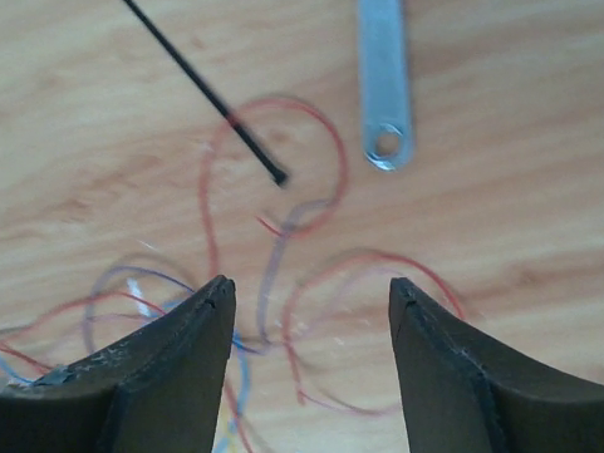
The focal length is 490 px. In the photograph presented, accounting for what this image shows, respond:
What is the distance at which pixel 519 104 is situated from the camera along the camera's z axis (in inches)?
10.13

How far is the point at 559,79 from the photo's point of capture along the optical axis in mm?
252

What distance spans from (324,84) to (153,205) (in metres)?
0.131

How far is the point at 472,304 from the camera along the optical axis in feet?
0.853

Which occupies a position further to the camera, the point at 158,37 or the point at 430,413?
the point at 158,37

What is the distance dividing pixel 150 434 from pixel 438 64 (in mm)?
249

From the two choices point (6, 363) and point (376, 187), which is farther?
point (6, 363)

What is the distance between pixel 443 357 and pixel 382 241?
0.610ft

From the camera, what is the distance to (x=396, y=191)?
27.3cm

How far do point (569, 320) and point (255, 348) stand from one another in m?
0.173

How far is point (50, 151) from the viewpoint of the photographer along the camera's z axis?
337 millimetres

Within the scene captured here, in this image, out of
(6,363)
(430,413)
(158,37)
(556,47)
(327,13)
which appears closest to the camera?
(430,413)

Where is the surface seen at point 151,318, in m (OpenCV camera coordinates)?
(-0.095, 0.058, 0.311)

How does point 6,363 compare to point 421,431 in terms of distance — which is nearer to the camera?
point 421,431

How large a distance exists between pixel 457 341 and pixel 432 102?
0.199 meters

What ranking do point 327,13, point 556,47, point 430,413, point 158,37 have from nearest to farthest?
point 430,413 < point 556,47 < point 327,13 < point 158,37

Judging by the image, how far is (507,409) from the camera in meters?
0.063

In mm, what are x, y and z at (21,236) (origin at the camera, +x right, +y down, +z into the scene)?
(-194, 7, 341)

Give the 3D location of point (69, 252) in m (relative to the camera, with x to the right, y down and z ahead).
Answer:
(-0.155, 0.018, 0.330)

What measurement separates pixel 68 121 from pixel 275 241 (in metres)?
0.170

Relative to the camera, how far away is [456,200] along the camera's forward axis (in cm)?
26.4

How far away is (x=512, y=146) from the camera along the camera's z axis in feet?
0.844

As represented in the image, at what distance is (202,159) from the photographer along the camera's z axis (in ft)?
1.004
